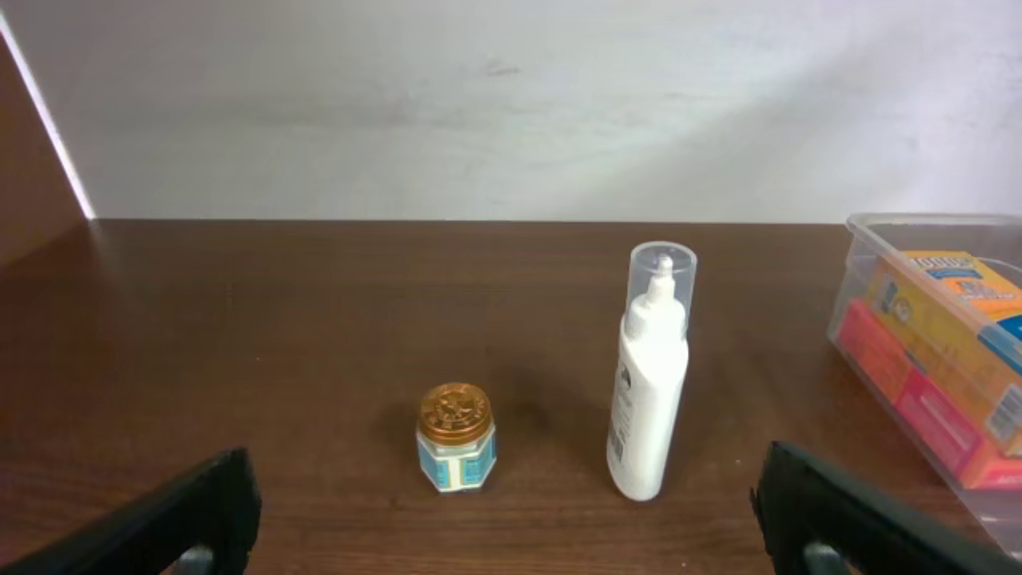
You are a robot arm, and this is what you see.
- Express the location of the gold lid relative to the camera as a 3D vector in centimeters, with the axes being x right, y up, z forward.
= (-3.0, -6.8, 27.4)
